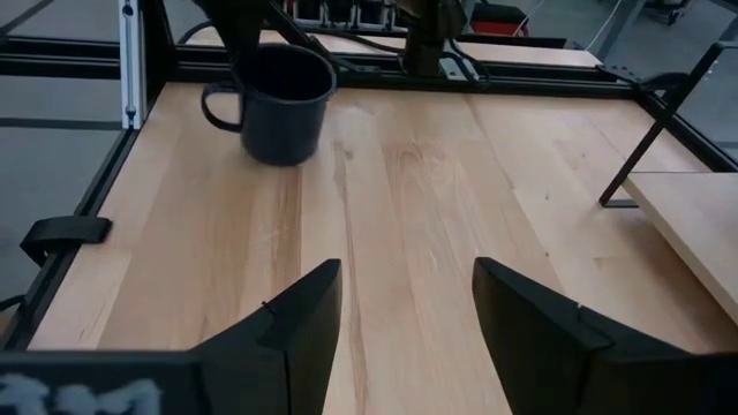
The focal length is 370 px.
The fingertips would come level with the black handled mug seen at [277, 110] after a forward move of 0.260 meters.
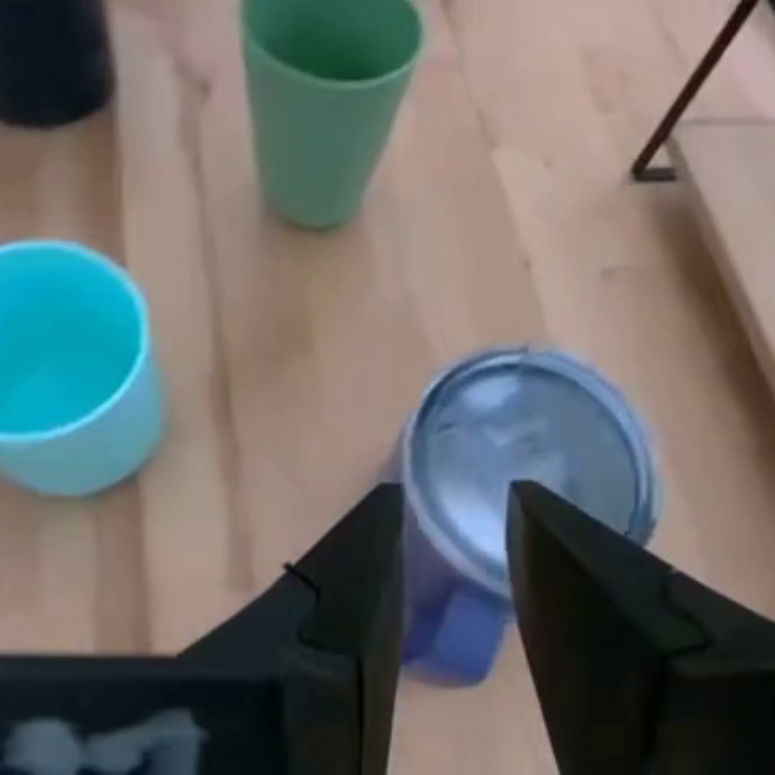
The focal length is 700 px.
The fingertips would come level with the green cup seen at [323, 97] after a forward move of 0.232 meters.
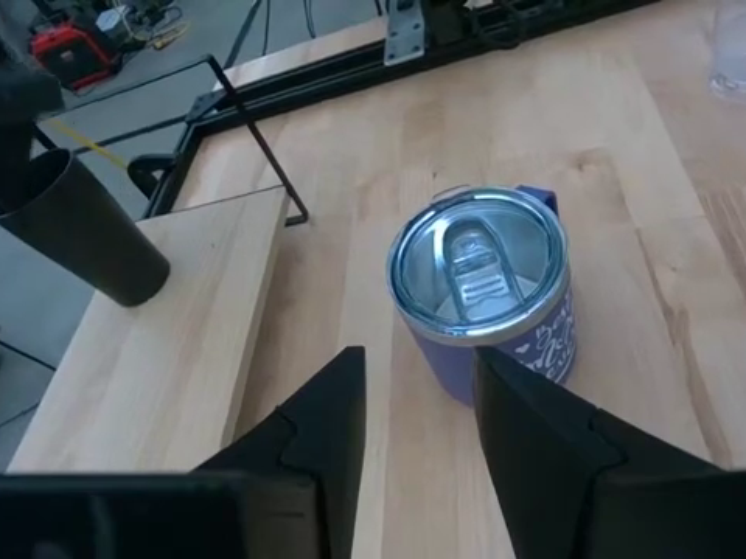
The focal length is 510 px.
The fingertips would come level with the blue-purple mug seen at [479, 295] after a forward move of 0.149 meters.
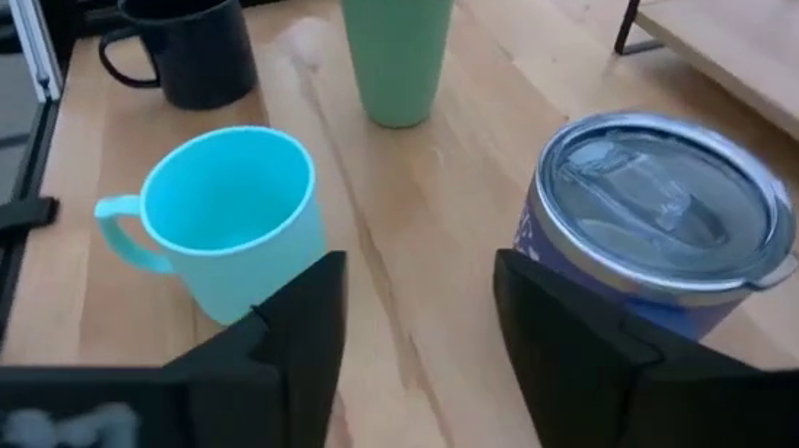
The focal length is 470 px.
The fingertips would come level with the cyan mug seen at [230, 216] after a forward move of 0.167 meters.
